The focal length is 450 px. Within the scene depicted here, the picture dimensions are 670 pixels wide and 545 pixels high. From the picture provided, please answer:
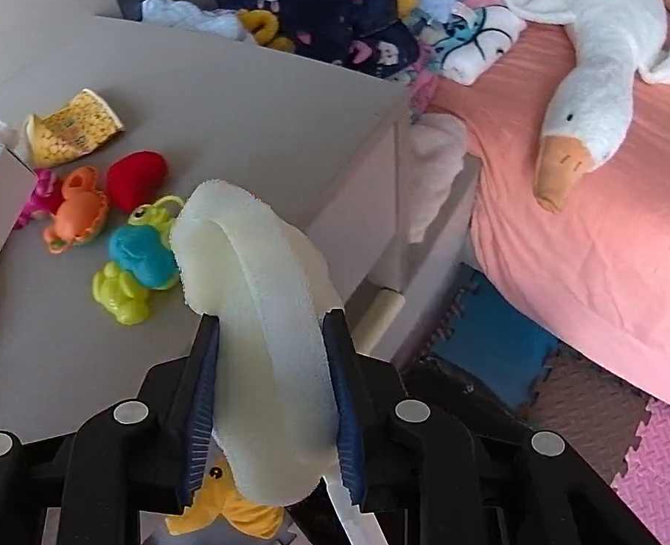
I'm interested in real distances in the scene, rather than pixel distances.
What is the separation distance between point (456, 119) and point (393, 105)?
0.404 meters

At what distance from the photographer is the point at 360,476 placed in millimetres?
73

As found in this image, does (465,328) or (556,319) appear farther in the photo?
(465,328)

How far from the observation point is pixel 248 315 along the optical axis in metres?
0.113

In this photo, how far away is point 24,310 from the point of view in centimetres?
25.8

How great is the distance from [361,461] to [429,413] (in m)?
0.016

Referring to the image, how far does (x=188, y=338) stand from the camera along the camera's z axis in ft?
0.791

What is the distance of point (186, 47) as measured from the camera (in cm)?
40.2

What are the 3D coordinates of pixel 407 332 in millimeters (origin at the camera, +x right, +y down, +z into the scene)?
(123, 102, 758)

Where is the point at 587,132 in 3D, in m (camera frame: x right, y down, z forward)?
(0.369, -0.184, 0.552)

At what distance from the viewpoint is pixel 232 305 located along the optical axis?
0.376 ft

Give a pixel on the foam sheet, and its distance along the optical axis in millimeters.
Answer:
(266, 309), 111 millimeters

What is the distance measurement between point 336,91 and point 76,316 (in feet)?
0.830

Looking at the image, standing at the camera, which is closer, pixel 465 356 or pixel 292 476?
pixel 292 476

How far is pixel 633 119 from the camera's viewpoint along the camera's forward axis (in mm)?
639

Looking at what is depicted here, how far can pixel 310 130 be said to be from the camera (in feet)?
1.030

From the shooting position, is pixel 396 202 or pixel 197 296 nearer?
pixel 197 296
